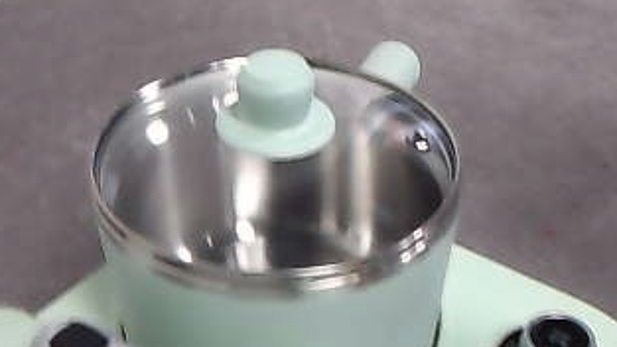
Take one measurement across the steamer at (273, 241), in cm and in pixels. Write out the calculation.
Actual span ≈ 14.0 cm
Endpoints: (103, 241), (452, 241)
Span in pixels = 452 - 103 = 349 px
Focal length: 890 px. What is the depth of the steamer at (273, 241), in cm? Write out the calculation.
Distance from the camera = focal length × actual span / span in pixels = 890 × 14.0 / 349 = 35.7 cm
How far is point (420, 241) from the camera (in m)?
0.35
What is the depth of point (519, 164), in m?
0.63
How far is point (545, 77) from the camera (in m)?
0.72
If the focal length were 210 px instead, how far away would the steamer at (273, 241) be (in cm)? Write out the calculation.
Distance from the camera = focal length × actual span / span in pixels = 210 × 14.0 / 349 = 8.4 cm
